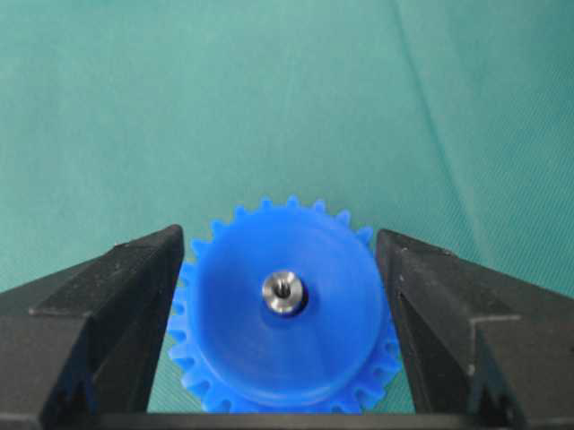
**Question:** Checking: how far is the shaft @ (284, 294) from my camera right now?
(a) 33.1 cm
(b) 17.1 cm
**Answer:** b

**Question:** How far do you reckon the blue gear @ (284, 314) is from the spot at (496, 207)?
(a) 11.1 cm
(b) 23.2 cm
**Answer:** a

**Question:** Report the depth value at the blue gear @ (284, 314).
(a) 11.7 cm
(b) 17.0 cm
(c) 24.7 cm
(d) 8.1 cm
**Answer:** b

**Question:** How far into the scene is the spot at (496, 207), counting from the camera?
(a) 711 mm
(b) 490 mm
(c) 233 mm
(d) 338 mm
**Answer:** c

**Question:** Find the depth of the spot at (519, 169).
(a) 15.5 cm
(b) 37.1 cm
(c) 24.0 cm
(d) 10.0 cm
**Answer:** c

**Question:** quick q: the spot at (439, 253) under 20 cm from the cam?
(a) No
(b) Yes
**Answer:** b

